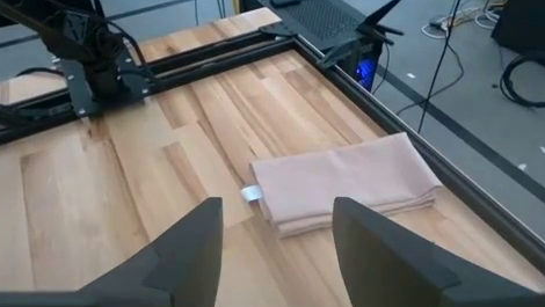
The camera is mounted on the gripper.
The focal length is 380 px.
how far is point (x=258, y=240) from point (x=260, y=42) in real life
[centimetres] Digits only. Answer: 44.2
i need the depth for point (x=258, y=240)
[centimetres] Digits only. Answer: 46.9
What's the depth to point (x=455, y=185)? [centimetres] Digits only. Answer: 51.9
